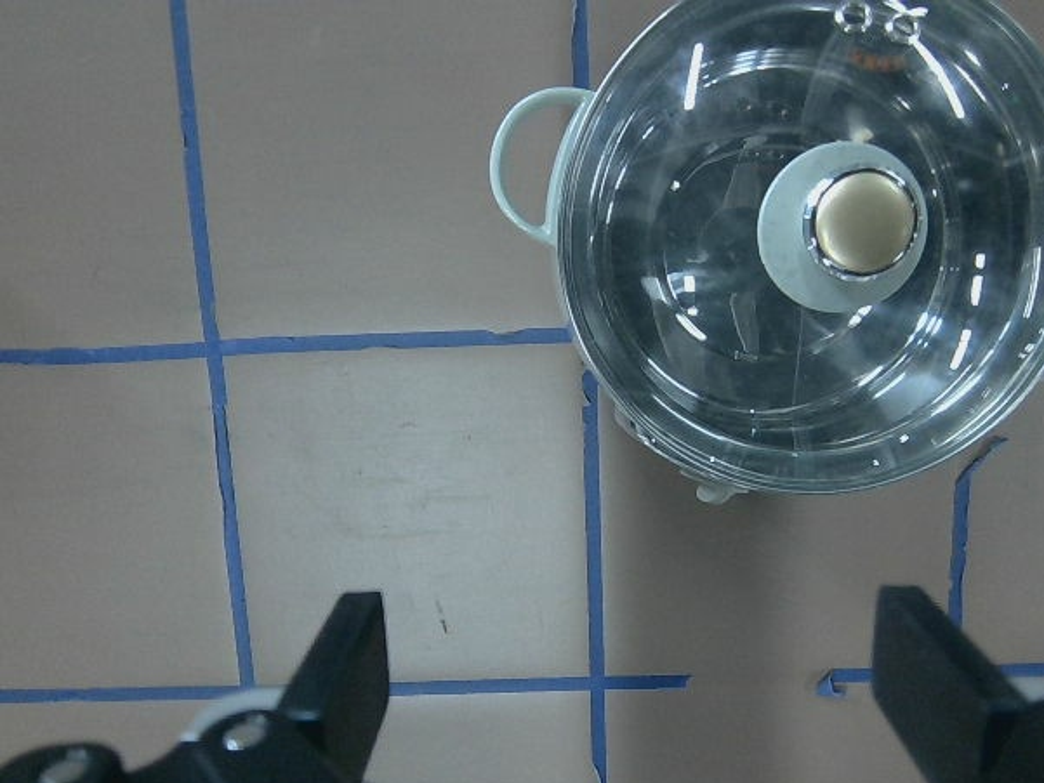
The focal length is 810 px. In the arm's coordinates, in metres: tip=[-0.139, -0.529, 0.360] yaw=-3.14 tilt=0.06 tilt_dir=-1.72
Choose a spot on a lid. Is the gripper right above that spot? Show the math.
Lid: pixel (824, 216)
Where the gripper would land: (596, 392)
Offset right in the picture ≈ 0.083 m
Offset up in the picture ≈ 0.090 m
Picture right, in the arm's axes = (cos(yaw), sin(yaw)) = (cos(-3.14), sin(-3.14)) = (-1.000, -0.002)
Picture up, in the arm's axes = (-sin(yaw), cos(yaw)) = (0.002, -1.000)
Move = offset right · picture right + offset up · picture up = 0.083 · (-1.000, -0.002) + 0.090 · (0.002, -1.000) = (-0.083, -0.090) m
Target = tip + move = (-0.139, -0.529) + (-0.083, -0.090) = (-0.222, -0.619) m
Distance to move = √((-0.083)² + (-0.090)²) = 0.122 m
Lined up (within 0.02 m)? 0.122 ≥ 0.02, so no
